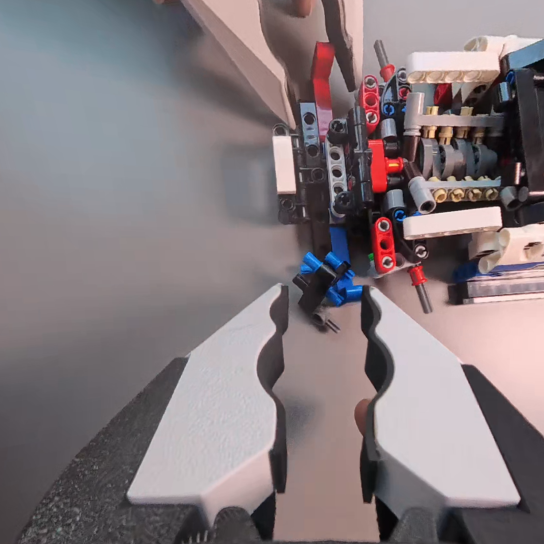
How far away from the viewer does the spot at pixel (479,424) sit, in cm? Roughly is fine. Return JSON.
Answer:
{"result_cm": 7}
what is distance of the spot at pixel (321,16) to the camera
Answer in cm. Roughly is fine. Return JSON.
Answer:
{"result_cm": 21}
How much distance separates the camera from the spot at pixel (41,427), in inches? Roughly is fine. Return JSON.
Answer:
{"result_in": 6}
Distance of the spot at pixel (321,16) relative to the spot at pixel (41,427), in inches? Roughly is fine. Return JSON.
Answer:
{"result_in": 9}
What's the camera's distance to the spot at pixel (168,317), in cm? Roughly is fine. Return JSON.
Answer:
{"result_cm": 17}
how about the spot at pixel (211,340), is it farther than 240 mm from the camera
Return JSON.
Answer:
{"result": false}
